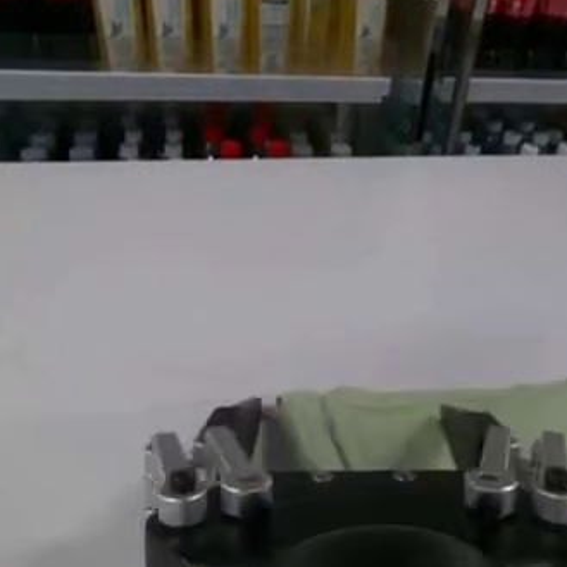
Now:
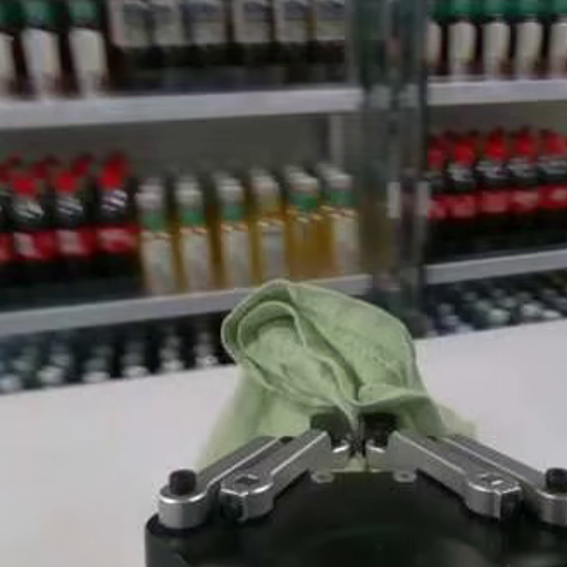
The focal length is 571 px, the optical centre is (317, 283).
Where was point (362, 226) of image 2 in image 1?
[388, 9]
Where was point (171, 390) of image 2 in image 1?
[137, 187]
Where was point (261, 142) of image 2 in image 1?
out of view
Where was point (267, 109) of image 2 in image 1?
out of view
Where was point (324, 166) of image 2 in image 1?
out of view
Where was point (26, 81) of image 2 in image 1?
out of view
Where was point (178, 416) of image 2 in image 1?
[148, 228]
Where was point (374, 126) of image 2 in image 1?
out of view
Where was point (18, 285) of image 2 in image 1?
out of view
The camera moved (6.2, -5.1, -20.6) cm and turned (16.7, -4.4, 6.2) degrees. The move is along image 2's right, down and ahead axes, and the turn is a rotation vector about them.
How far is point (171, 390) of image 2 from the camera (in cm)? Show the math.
Same point in image 1: (137, 187)
Lens distortion: small
With the camera's turn undone = (137, 187) rotated by (-16.7, 4.4, -6.2) degrees = (184, 372)
Shift in y = 372 - 390 = -18 px
Pixels from centre = 372 - 283 = 89 px
Depth = (focal length × move down - pixels from centre × move ahead) / shift = (571 × (-5.1) - 89 × (-20.6)) / (-18) = (-2912.1 - (-1833.4)) / (-18) = -1078.7 / (-18) = 59.9 cm
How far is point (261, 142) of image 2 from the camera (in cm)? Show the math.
Same point in image 1: out of view, so can't triangulate
Depth by eye ≈ 135.6 cm
